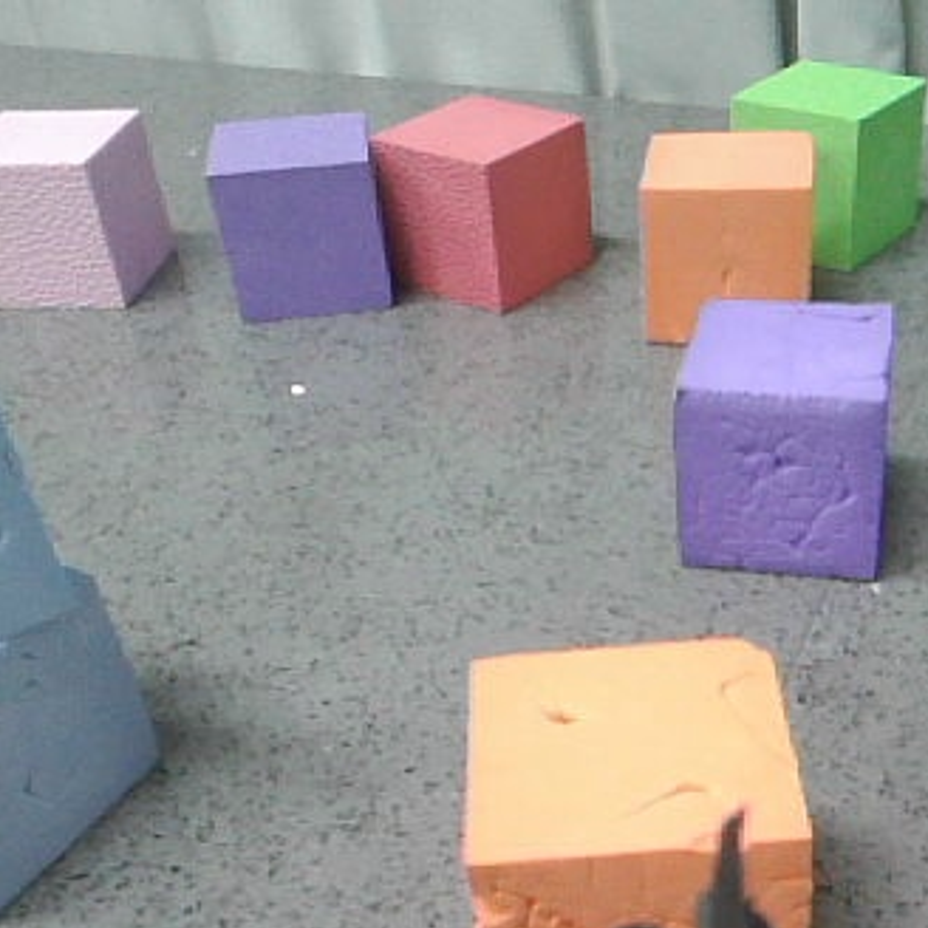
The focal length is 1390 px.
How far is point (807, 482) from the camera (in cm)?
39.3
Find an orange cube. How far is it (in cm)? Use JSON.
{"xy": [615, 756], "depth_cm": 26.8}
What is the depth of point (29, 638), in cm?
30.6
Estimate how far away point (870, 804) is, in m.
0.338
